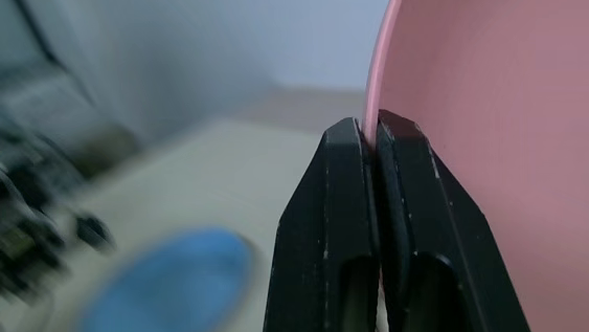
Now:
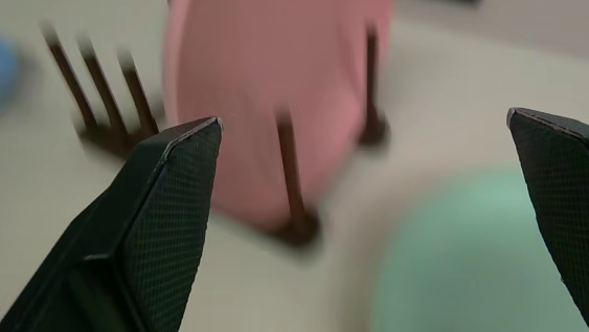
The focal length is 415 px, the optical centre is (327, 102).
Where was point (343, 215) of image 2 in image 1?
out of view
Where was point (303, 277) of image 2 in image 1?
out of view
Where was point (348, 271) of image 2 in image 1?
out of view
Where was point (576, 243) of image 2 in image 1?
on the gripper
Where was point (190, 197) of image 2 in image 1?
on the gripper
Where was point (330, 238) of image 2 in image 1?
out of view
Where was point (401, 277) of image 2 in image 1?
out of view
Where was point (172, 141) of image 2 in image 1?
on the gripper
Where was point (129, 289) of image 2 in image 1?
on the gripper
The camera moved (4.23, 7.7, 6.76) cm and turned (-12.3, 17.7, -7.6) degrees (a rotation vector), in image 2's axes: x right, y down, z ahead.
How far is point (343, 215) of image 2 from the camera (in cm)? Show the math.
In image 1: out of view, so can't triangulate
Depth ≈ 26.2 cm
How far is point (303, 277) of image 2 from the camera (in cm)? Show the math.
In image 1: out of view, so can't triangulate
Depth ≈ 23.0 cm
